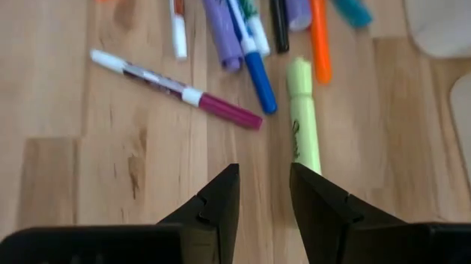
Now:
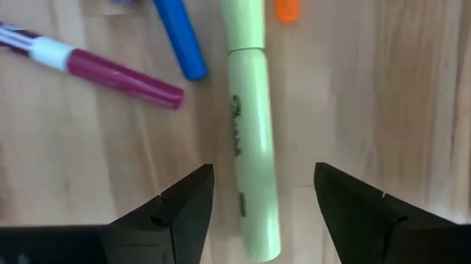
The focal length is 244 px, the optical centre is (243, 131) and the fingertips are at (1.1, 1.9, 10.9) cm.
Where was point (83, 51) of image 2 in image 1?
[209, 94]
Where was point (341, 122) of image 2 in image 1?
[363, 145]
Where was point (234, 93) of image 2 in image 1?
[294, 119]
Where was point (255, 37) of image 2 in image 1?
[307, 87]
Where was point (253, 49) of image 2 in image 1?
[306, 94]
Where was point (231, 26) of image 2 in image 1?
[292, 81]
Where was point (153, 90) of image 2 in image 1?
[245, 117]
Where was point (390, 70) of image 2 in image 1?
[392, 113]
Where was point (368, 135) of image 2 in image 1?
[383, 156]
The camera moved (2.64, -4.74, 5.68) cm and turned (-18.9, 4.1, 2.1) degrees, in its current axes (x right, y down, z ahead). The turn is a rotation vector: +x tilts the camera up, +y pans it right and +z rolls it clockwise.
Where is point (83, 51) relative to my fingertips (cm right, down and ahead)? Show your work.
Match in image 1: (209, 94)
Lens distortion: small
With the camera's turn undone = (209, 94) rotated by (18.9, -4.1, -2.1) degrees = (183, 5)
Shift in x = 183 − 83 = 100 px
Pixels from centre = 183 − 243 = -60 px
Depth = (focal length × move right − pixels from centre × move ahead) / shift = (244 × 2.64 − (-60) × 5.68) / 100 = (644.16 − (-340.8)) / 100 = 984.96 / 100 = 9.8 cm
Right of the camera ≈ -6.6 cm
Down from the camera ≈ -3.3 cm
From the fingertips = (right, down, depth) − fingertips = (-6.6, -3.3, 9.8) − (1.1, 1.9, 10.9) = (-7.7, -5.2, -1.1) cm
Between the fingers? no
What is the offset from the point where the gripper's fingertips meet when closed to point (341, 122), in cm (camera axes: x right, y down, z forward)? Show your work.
Match in image 1: (363, 145)
Lens distortion: small
With the camera's turn undone = (363, 145) rotated by (18.9, -4.1, -2.1) degrees = (345, 59)
Shift in y = 59 − 122 = -63 px
Pixels from centre = 59 − 131 = -72 px
Depth = (focal length × move down − pixels from centre × move ahead) / shift = (244 × (-4.74) − (-72) × 5.68) / (-63) = (-1156.56 − (-408.96)) / (-63) = -747.6 / (-63) = 11.9 cm
Right of the camera = (x − centre x) × depth / focal length = (341 − 243) × 11.9 / 244 = 4.8 cm
Down from the camera = (y − centre y) × depth / focal length = (122 − 131) × 11.9 / 244 = -0.4 cm
From the fingertips = (right, down, depth) − fingertips = (4.8, -0.4, 11.9) − (1.1, 1.9, 10.9) = (3.7, -2.3, 1.0) cm
Between the fingers? no
